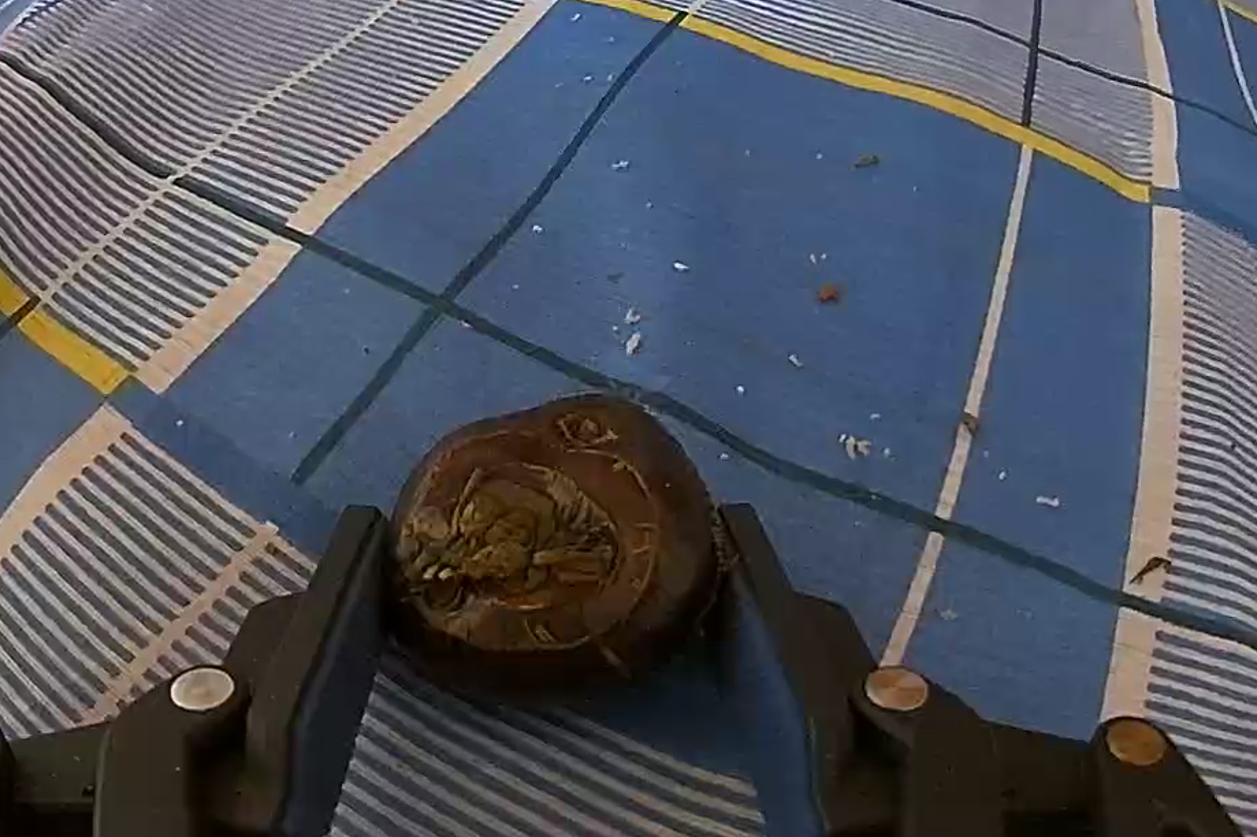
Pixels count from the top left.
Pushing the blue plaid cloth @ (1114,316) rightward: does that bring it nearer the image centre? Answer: no
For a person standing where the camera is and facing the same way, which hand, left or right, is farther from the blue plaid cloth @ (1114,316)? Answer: left
